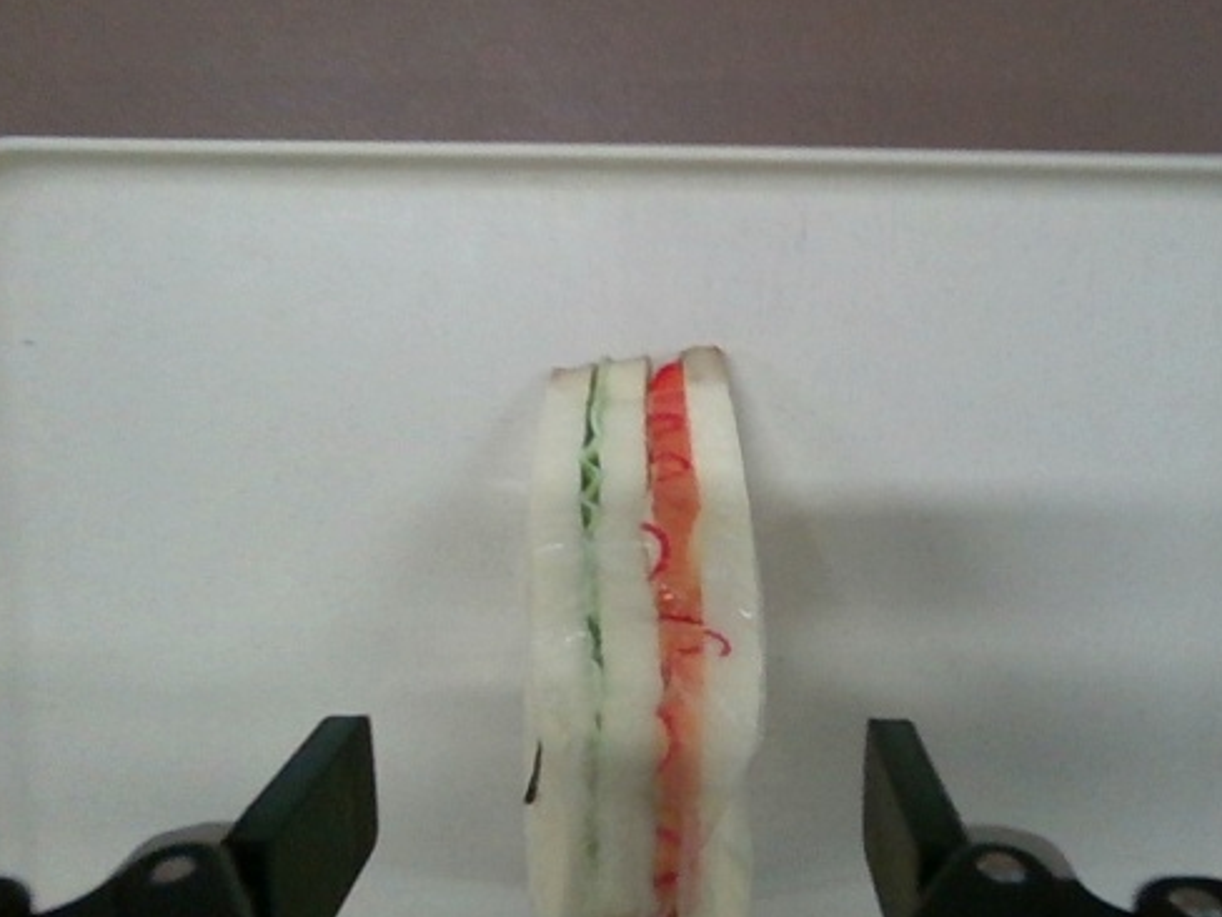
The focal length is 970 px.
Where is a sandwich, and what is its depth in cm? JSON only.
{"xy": [642, 647], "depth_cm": 19.9}
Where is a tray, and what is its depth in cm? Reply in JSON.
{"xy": [194, 397], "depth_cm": 25.7}
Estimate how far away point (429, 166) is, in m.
0.253
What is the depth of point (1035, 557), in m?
0.267
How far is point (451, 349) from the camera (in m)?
0.257
